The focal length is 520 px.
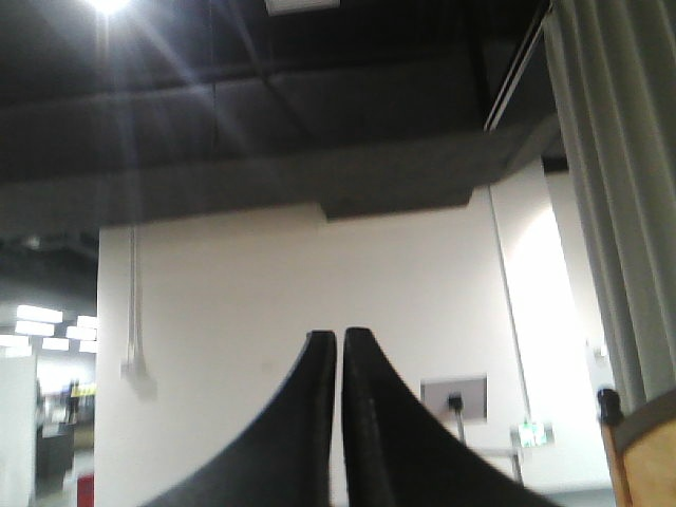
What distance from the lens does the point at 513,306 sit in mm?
3082

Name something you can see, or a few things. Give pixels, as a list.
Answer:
- white wall (264, 316)

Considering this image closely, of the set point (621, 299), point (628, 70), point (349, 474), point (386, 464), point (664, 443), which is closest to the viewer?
point (386, 464)

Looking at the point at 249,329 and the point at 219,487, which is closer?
the point at 219,487

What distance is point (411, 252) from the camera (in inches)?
124.57

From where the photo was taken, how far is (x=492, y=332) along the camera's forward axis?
10.024 feet

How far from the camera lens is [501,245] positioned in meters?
3.161

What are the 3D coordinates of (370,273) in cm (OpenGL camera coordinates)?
(19.3, -21.5, -316.2)

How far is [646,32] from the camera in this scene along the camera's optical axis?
1.232m

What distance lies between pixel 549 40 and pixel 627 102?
0.435 meters

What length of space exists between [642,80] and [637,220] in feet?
1.148

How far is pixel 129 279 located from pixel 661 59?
9.348 ft

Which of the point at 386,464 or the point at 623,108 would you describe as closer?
the point at 386,464

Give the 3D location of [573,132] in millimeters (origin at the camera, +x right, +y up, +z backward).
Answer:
(696, 313, -1560)

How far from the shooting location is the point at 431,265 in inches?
123.92

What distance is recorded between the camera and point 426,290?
3.114m

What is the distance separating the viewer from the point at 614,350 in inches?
60.59

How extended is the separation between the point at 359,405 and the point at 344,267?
3.102m
